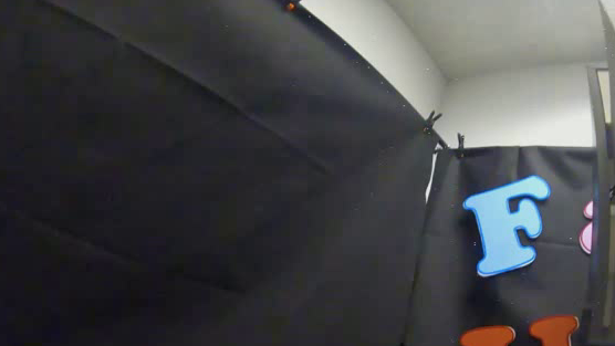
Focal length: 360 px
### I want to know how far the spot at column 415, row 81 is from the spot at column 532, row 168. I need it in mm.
1252 millimeters

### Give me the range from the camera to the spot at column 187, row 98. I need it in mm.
441 millimeters

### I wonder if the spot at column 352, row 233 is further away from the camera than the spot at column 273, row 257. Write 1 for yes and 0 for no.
1

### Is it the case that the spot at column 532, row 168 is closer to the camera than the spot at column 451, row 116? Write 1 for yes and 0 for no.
1

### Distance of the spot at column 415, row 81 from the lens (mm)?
1802 millimeters

